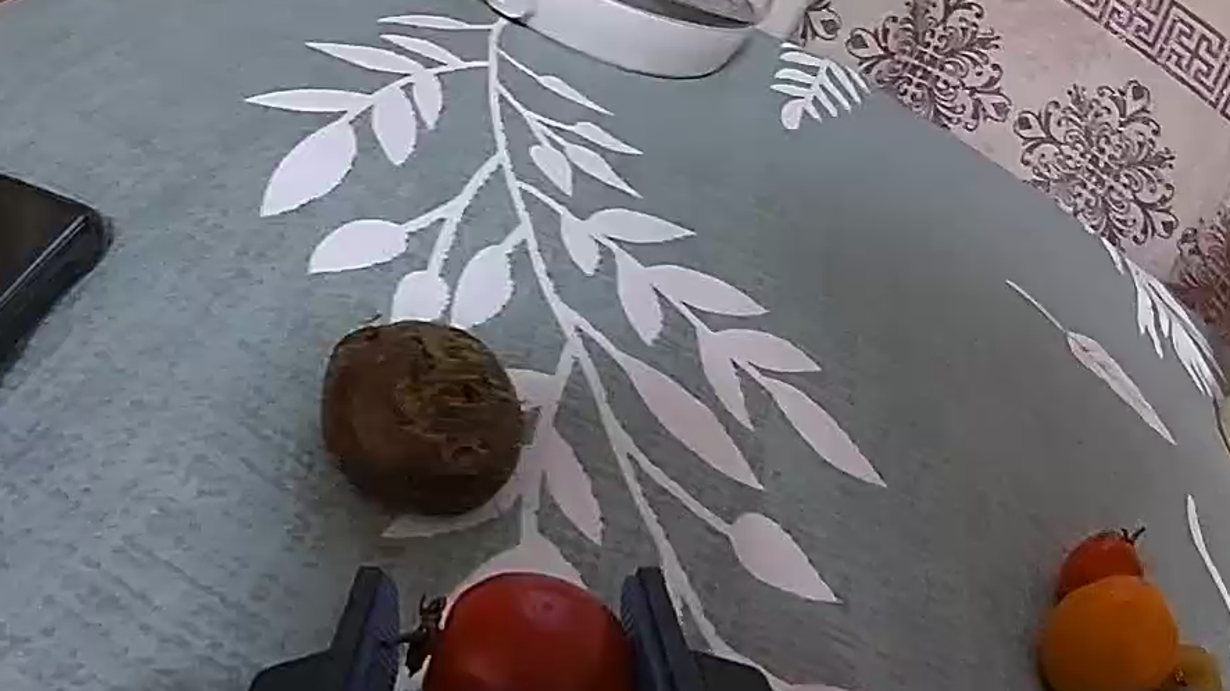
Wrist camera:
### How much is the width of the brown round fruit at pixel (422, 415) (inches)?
1.5

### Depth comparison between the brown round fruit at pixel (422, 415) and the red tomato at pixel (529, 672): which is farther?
brown round fruit

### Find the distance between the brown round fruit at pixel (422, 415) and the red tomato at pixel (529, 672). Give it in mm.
63

